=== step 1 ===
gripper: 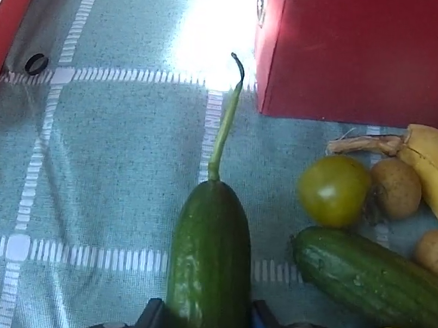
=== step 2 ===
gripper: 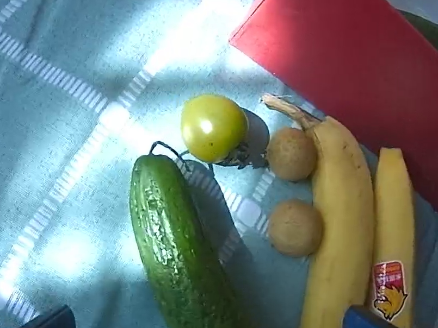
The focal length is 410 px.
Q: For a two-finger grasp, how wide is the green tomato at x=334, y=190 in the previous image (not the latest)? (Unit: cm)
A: approximately 3.1 centimeters
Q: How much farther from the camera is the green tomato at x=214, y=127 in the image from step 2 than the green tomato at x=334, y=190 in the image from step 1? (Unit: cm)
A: 2.6 centimeters
